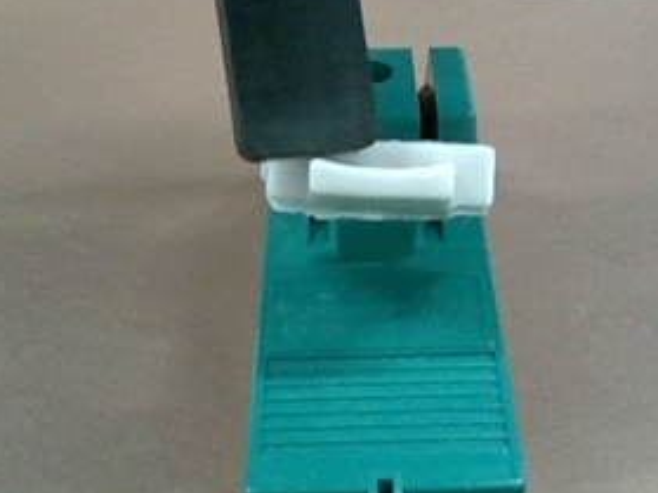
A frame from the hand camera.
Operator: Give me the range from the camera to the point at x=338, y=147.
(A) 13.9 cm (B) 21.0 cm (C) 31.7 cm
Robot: (A) 13.9 cm
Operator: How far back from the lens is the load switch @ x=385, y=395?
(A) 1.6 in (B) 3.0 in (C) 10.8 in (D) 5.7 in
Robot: (D) 5.7 in
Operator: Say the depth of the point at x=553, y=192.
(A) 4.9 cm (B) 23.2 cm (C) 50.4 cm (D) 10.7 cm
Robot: (B) 23.2 cm
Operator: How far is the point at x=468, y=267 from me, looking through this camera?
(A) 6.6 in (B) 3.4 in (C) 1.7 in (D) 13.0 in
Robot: (A) 6.6 in
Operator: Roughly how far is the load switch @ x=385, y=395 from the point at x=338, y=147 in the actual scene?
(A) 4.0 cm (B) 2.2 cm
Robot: (A) 4.0 cm
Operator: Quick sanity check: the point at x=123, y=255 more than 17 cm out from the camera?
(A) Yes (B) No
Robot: (A) Yes
